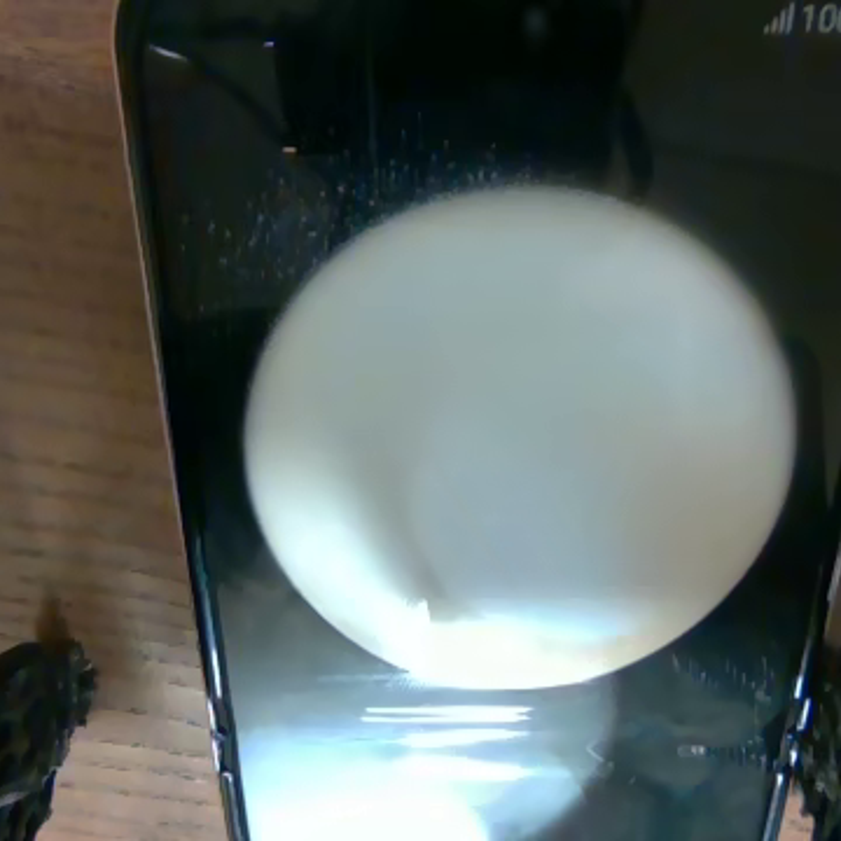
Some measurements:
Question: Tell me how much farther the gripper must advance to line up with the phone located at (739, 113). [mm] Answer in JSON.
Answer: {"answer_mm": 5}

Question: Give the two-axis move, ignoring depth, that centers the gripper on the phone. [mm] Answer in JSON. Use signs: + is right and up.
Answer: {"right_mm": 29, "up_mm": 67}

